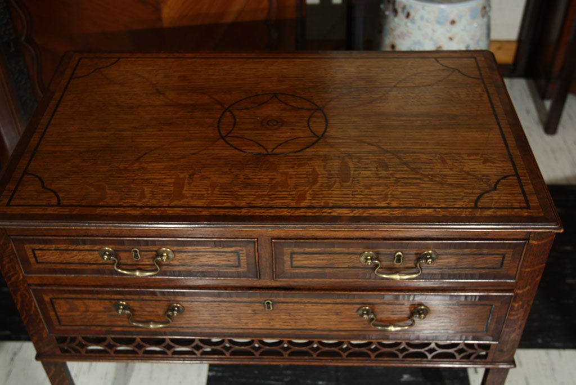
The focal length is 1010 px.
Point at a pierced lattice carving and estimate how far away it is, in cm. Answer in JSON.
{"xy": [270, 347], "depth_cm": 152.4}
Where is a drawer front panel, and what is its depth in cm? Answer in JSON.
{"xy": [276, 313], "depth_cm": 146.3}
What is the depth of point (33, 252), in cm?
139.4
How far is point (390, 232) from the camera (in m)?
1.348
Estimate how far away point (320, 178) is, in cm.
139.7
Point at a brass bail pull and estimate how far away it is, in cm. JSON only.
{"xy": [398, 276], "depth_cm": 138.7}
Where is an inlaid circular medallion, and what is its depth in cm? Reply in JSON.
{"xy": [271, 124], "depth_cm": 148.7}
